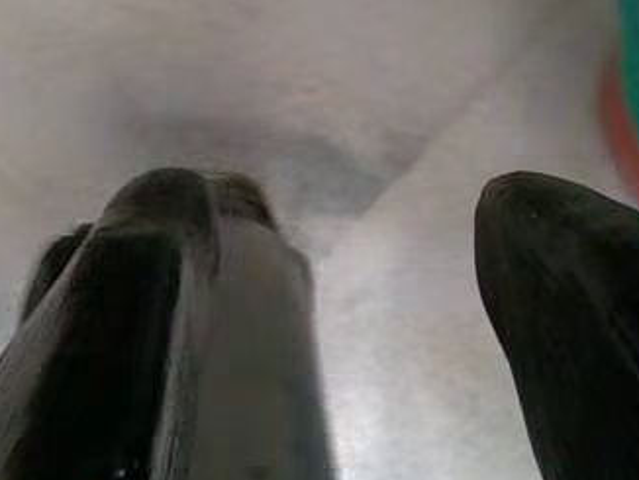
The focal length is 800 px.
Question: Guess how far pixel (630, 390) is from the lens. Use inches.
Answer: Roughly 2.7 in

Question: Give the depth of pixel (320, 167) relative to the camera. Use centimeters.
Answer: Roughly 59.7 cm

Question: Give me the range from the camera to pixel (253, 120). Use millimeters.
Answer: Roughly 591 mm

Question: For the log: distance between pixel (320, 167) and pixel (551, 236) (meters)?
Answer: Roughly 0.518 m

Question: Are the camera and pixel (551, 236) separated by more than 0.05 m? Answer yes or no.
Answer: Yes

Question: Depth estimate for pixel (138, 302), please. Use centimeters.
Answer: Roughly 6.6 cm

